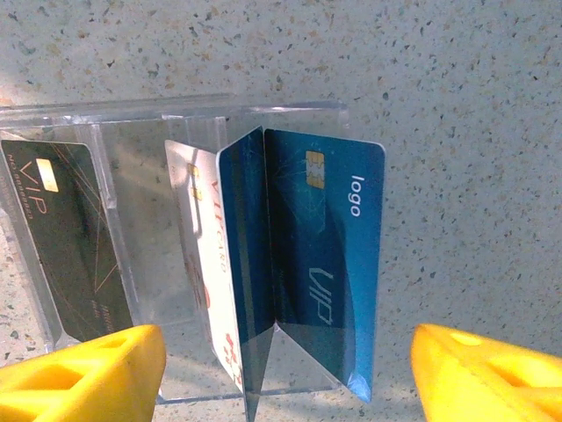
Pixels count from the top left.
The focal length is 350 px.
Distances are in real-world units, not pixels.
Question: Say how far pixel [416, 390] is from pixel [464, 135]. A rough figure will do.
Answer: 18 cm

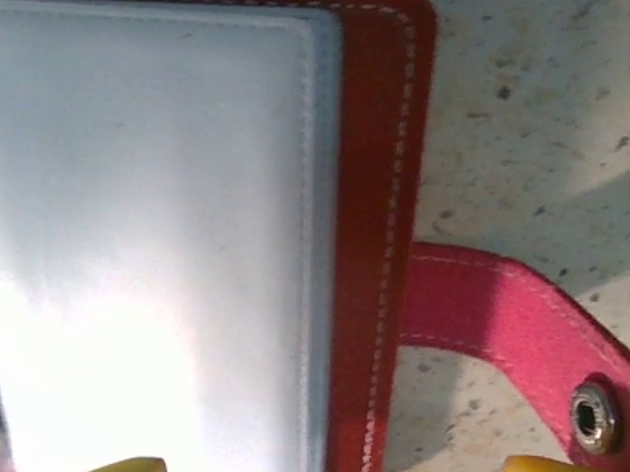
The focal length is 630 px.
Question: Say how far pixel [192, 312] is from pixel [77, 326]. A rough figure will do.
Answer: 2 cm

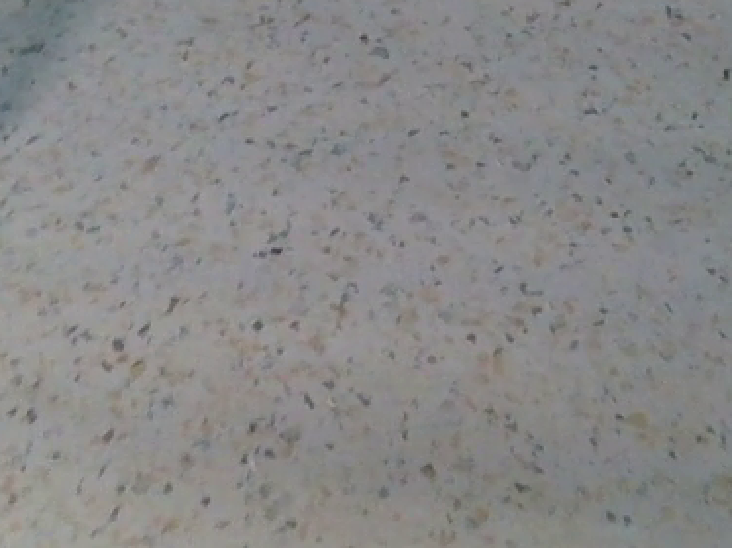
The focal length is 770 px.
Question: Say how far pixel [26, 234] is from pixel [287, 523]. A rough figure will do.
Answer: 10 cm

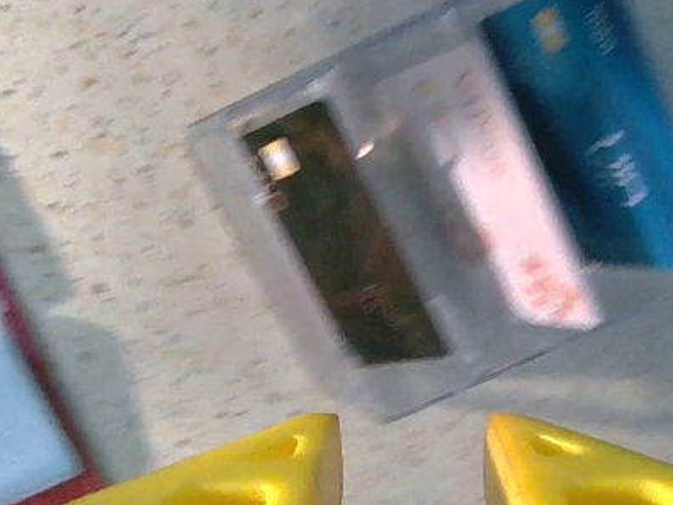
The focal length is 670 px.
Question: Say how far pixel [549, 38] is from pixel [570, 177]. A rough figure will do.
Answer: 4 cm

